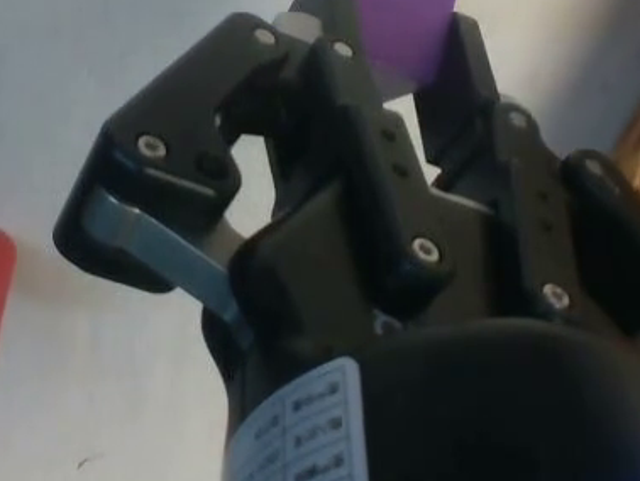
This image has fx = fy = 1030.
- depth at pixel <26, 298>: 0.45 meters.
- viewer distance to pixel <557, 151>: 0.42 meters.
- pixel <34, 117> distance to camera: 0.38 meters.
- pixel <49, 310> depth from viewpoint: 0.45 meters.
